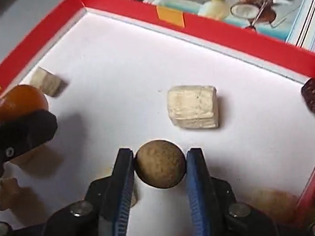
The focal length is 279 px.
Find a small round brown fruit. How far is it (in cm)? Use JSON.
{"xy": [160, 164], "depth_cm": 11.4}
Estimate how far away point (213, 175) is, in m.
0.144
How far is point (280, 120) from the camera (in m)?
0.149
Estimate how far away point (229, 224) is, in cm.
7.2
